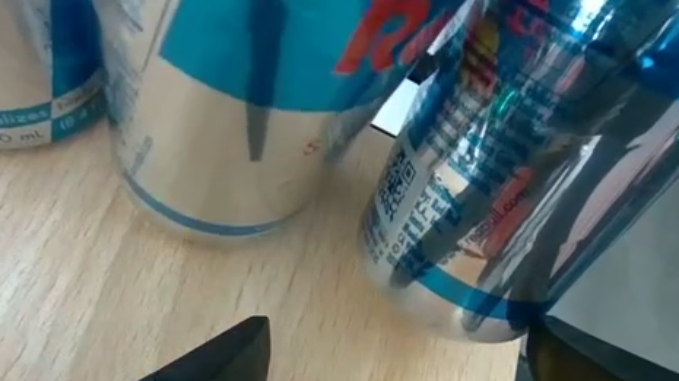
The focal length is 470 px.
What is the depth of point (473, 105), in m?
0.084
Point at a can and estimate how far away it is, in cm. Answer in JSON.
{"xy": [599, 78], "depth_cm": 7.3}
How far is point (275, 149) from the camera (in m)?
0.089
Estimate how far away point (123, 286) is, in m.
0.111
